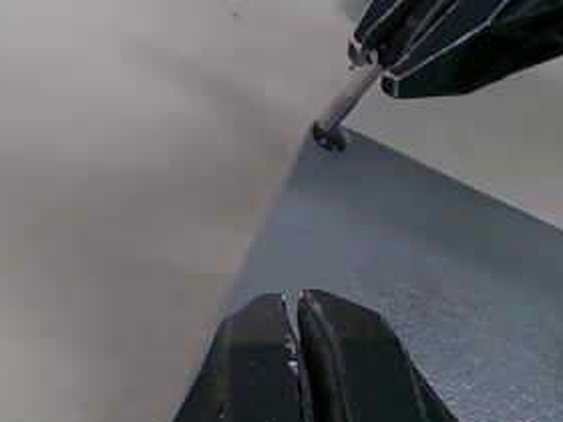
closest to lens, the screw @ (344, 105) or the spot at pixel (266, 364): The spot at pixel (266, 364).
the screw @ (344, 105) ↔ the lid @ (481, 358) distance: 5.3 cm.
depth of the spot at pixel (463, 49): 14.1 cm.
which farther the spot at pixel (35, 370) vs the spot at pixel (188, 414): The spot at pixel (35, 370).
distance camera to the lid @ (481, 358): 13.7 cm.
